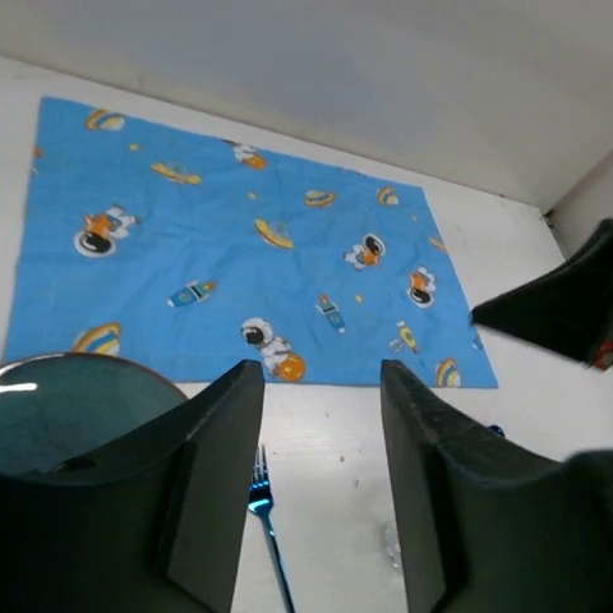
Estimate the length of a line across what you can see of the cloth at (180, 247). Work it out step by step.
True size ≈ 54.3 cm
Opposite edges: (24, 228), (458, 281)
Size in the image = √((458 − 24)² + (281 − 228)²) = 437 px
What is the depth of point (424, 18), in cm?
63.5
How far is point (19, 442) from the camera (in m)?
0.362
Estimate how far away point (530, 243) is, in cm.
91.0
